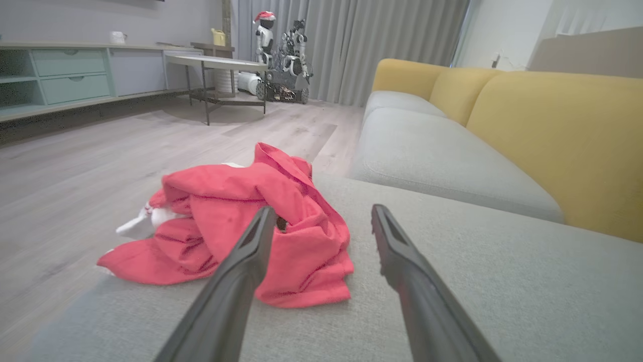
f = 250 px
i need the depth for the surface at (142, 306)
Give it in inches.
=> 8.7 in
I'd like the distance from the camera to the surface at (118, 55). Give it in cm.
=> 165.0 cm
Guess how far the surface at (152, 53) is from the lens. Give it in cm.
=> 190.4 cm
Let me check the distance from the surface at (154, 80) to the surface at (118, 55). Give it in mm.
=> 347 mm
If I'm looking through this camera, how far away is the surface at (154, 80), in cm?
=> 199.4 cm
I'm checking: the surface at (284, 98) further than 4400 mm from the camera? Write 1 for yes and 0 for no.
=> 0
